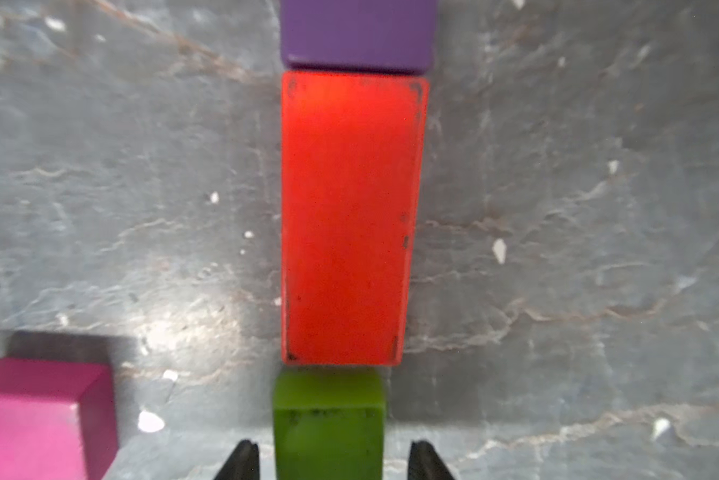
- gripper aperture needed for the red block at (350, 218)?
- 2.8 cm
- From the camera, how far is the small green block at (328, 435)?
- 9.2 cm
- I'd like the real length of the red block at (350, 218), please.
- 5.9 cm
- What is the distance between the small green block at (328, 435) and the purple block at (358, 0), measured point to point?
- 9.0 cm
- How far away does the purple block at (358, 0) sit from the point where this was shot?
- 6.6 cm
